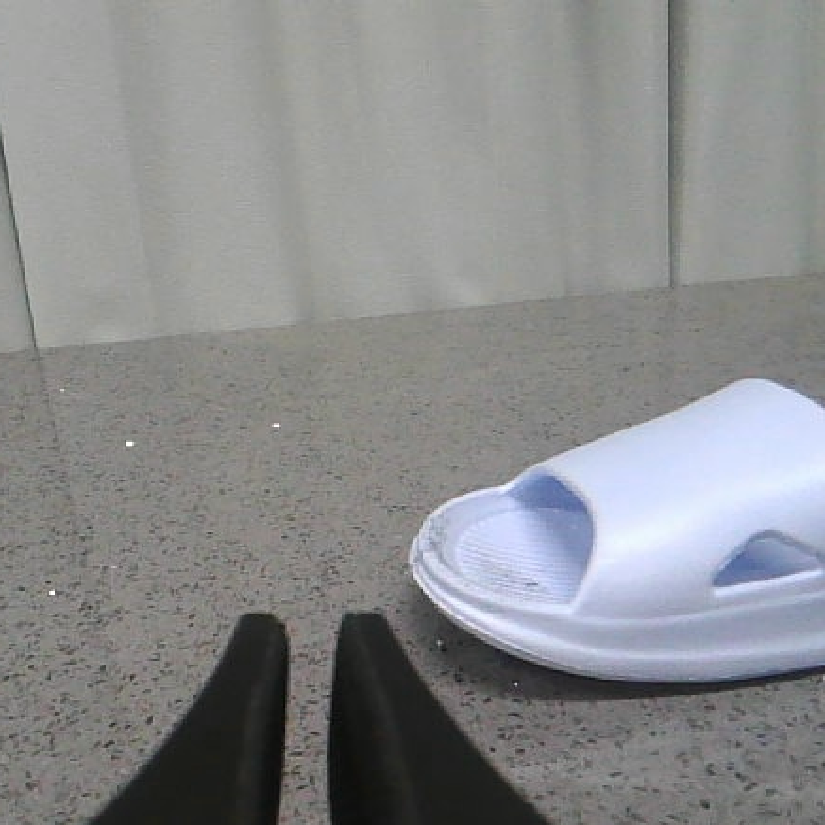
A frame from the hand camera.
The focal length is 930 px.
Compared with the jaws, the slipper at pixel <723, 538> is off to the right.
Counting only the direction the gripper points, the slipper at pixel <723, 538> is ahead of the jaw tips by 12 centimeters.
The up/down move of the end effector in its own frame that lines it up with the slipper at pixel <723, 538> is 5 centimeters down.
